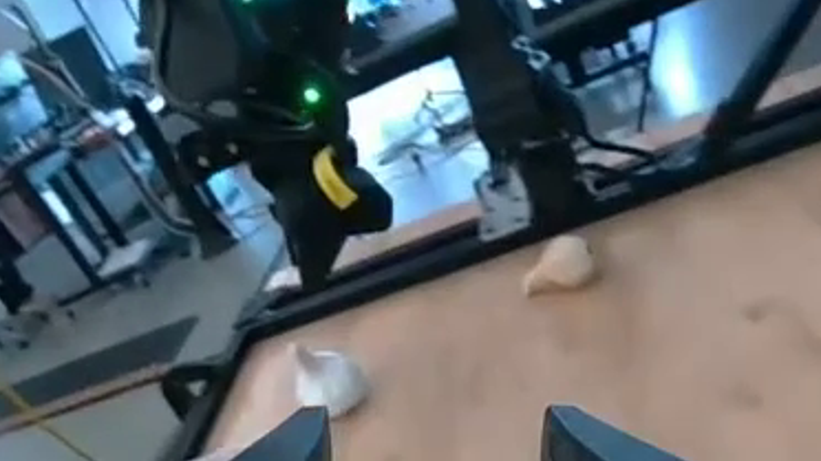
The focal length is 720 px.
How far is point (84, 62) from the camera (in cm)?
456.9
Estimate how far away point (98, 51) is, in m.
4.62
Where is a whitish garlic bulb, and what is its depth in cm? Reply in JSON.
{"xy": [334, 384], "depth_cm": 59.2}
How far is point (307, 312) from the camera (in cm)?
78.6
